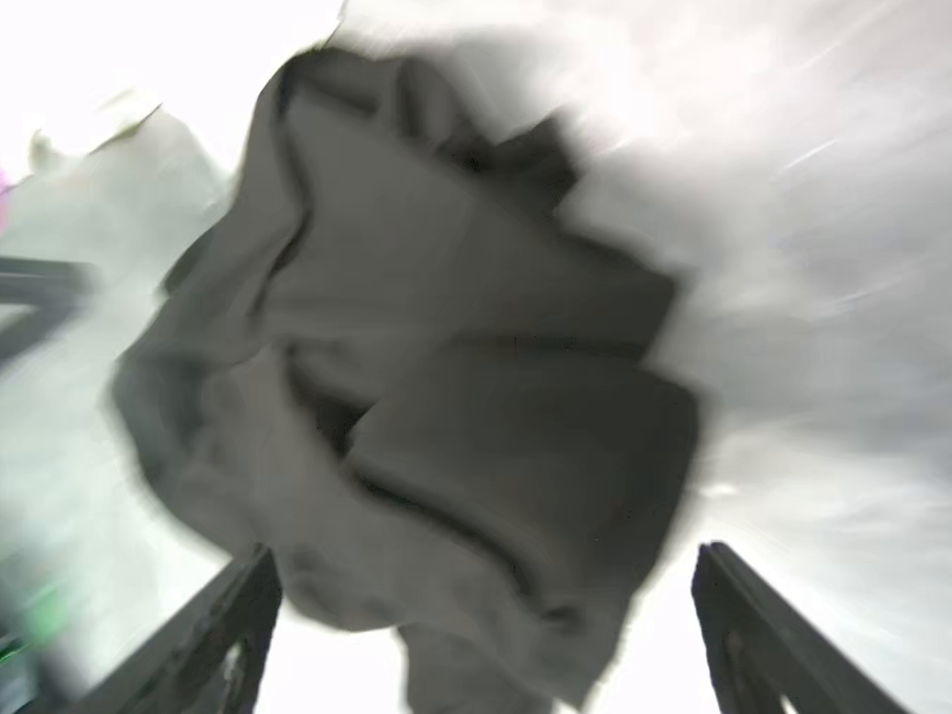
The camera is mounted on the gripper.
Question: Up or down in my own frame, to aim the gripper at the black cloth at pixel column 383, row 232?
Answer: Up

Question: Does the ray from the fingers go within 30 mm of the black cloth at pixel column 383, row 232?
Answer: No

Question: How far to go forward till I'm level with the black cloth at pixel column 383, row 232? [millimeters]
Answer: 111 mm

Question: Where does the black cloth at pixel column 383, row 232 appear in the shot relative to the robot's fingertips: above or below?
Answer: Above

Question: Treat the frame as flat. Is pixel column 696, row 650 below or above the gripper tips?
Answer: Below

